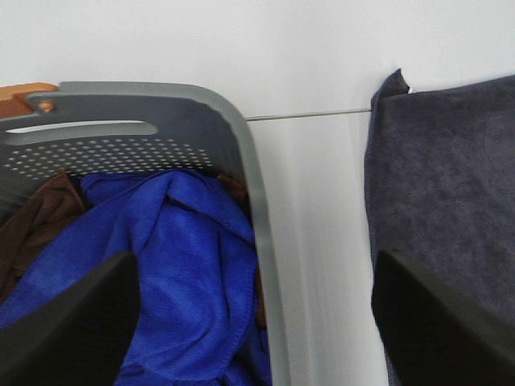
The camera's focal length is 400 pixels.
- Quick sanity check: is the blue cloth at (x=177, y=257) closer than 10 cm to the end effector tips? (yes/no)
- no
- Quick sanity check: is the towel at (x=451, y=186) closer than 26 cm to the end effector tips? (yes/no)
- no
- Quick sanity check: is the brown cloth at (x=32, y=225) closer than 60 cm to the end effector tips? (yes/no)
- yes
